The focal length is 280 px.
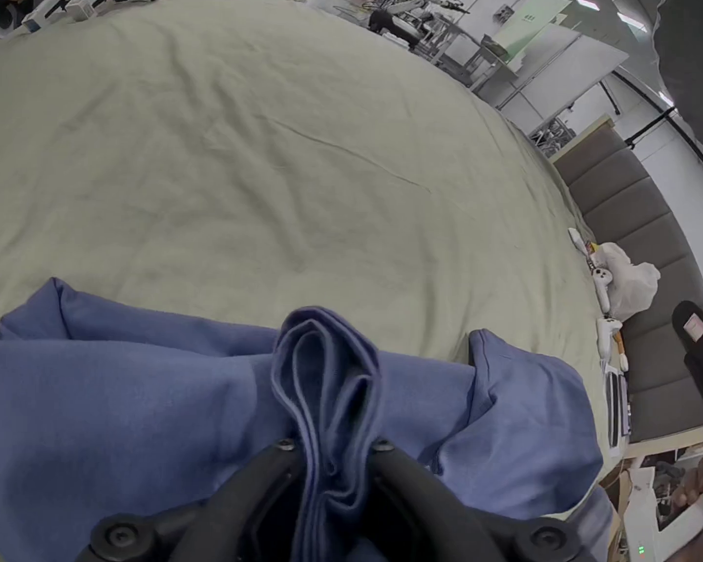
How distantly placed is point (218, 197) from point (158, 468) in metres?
0.150

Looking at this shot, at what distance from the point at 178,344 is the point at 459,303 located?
0.661 feet

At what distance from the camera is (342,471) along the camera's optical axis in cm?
8.0

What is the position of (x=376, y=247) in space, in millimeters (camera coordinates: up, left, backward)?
(24, -18, -197)

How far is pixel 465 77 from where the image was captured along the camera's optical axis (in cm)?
338.4

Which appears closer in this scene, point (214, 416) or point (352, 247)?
point (214, 416)

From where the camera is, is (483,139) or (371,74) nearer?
(371,74)

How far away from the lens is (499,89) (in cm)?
274.8

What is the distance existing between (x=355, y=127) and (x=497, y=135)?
550mm

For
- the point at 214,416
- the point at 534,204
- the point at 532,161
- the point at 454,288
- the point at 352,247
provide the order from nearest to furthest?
1. the point at 214,416
2. the point at 352,247
3. the point at 454,288
4. the point at 534,204
5. the point at 532,161

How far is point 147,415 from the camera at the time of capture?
8.3cm

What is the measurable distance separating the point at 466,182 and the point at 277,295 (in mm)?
301

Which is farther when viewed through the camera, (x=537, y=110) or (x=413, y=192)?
(x=537, y=110)

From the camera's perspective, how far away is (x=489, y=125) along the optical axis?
0.612m

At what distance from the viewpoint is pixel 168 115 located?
6.36 inches

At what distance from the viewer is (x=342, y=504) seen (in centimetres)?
7.2

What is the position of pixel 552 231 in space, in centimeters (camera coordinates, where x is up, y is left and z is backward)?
(11.1, -41.5, -47.4)

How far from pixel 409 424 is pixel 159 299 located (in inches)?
5.76

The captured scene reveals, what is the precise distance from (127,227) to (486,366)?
0.245 meters

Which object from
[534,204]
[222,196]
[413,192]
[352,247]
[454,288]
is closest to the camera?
[222,196]

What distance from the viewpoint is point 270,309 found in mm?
140

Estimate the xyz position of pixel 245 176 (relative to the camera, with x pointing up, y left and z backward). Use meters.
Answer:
(0.071, 0.070, -0.169)

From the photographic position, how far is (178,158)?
151 millimetres
